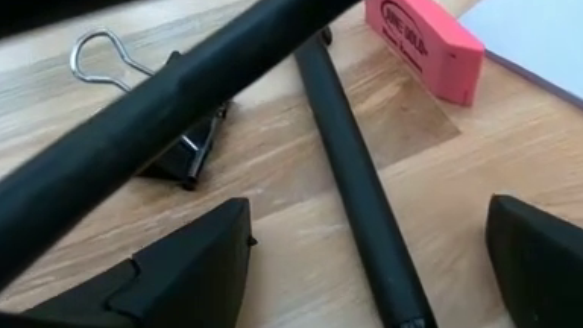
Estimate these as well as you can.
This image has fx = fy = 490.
Q: Would the NumPy slice img[:, img.shape[1] // 2:] include the binder clip?
A: no
Q: Panning which way, right or left, would be a mistake if you want the binder clip centred in the shot?
A: right
